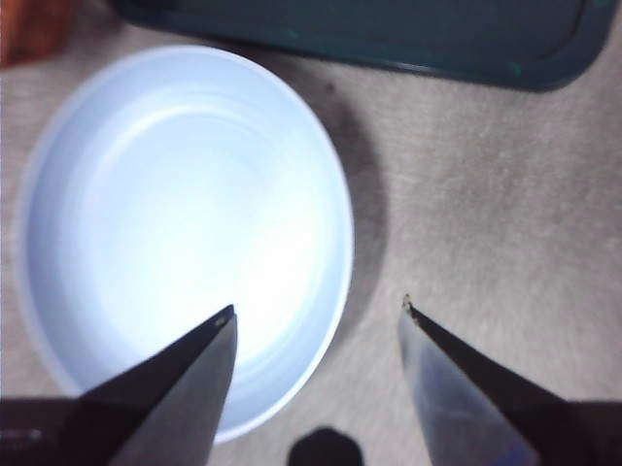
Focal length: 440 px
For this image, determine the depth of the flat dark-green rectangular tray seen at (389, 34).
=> 0.21 m
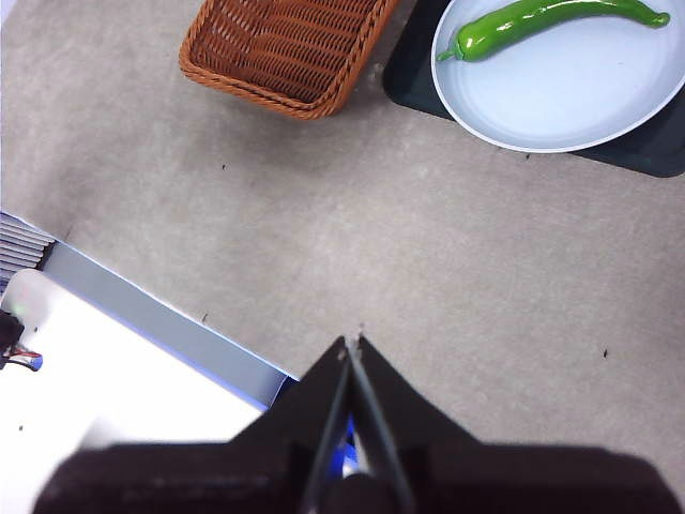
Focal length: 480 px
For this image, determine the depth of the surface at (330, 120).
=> 0.48 m
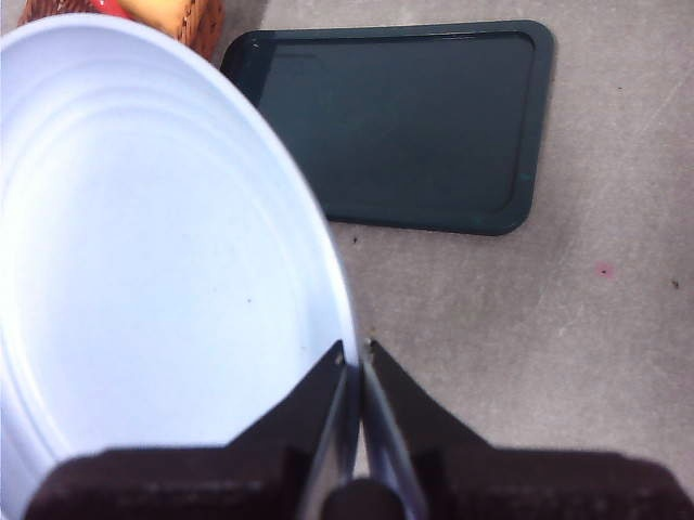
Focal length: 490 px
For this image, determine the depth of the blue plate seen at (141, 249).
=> 0.17 m
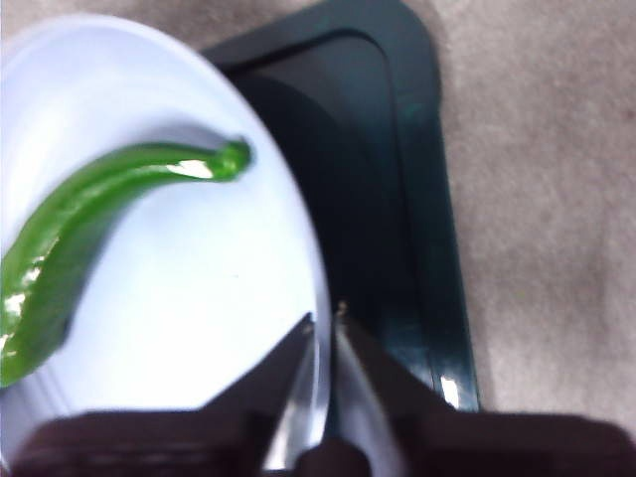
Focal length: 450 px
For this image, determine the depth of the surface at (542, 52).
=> 0.12 m
